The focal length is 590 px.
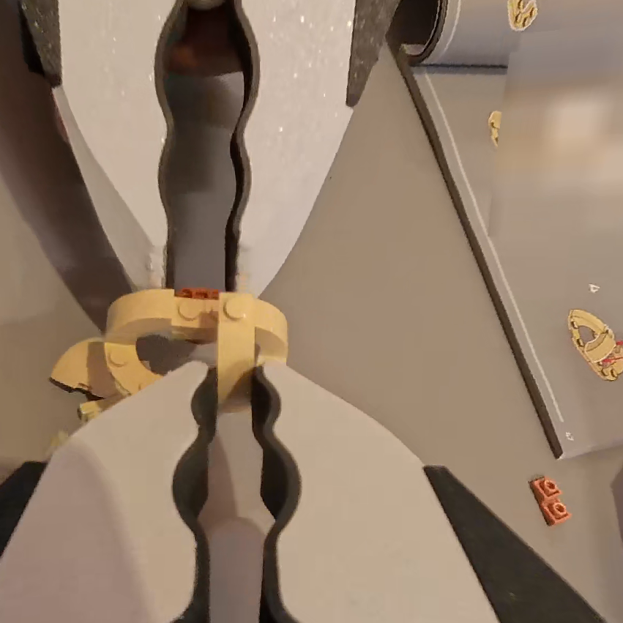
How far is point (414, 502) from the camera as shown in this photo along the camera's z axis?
0.287ft

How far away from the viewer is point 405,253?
253 mm

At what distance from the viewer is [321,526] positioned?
81 mm

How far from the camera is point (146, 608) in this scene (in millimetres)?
64

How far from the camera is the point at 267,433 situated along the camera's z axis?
102 millimetres

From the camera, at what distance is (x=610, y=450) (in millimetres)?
245

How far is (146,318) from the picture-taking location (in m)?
0.137
